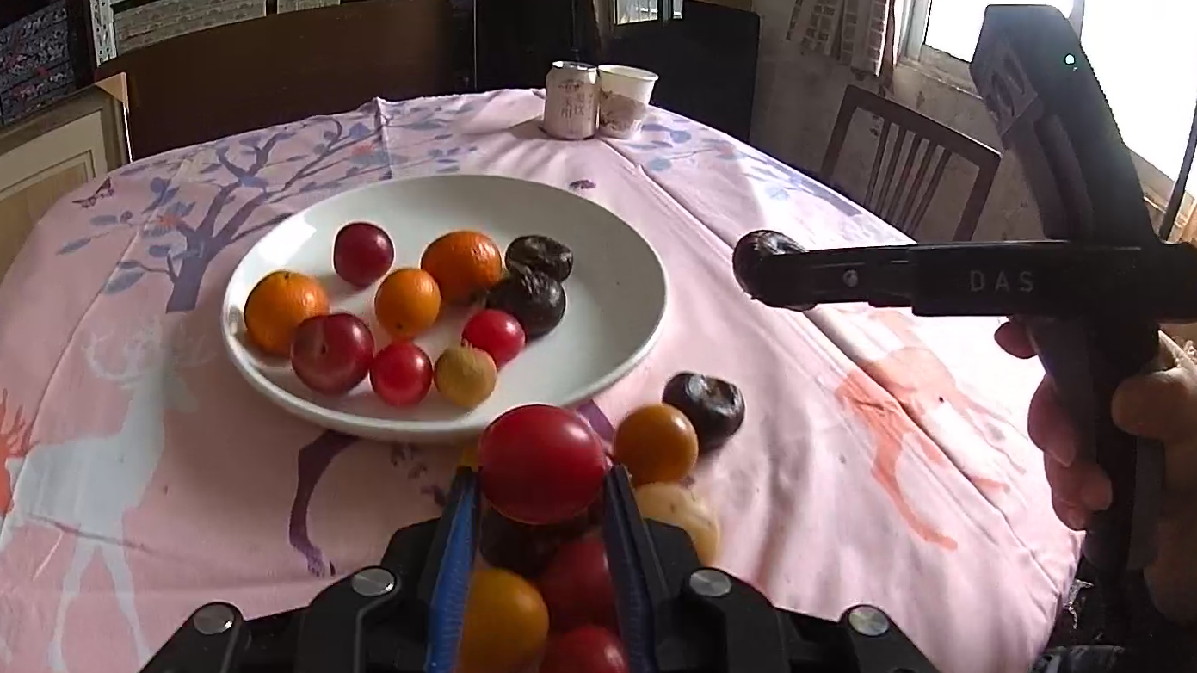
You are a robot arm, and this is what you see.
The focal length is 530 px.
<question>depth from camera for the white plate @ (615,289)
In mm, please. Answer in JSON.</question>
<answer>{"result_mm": 327}</answer>
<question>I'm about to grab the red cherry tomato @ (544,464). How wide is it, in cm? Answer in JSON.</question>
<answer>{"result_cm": 3.0}</answer>
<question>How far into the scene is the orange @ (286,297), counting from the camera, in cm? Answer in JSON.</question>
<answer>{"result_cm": 24.6}</answer>
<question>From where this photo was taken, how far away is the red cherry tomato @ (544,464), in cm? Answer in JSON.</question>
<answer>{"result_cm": 11.4}</answer>
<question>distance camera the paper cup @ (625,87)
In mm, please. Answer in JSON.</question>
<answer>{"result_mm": 577}</answer>
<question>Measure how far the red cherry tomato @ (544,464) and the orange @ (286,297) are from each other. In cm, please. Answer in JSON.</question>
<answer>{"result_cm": 19.2}</answer>
